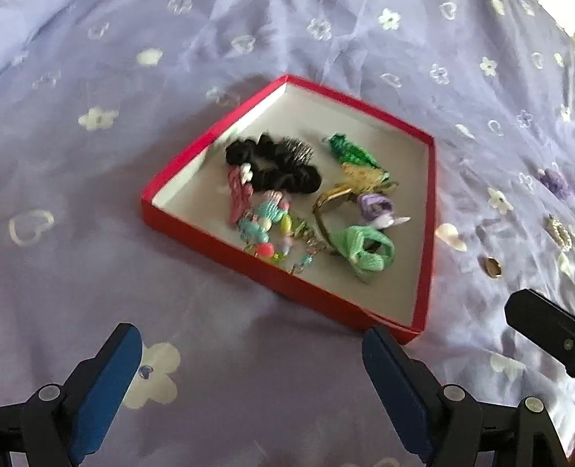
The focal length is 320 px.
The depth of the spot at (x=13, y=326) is 128 millimetres.
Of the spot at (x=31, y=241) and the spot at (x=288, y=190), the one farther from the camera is the spot at (x=288, y=190).
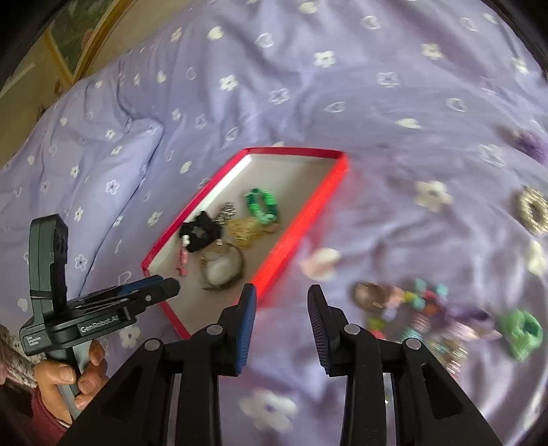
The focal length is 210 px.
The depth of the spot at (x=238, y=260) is 244 millimetres.
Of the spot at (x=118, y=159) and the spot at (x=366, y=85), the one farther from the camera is the spot at (x=118, y=159).
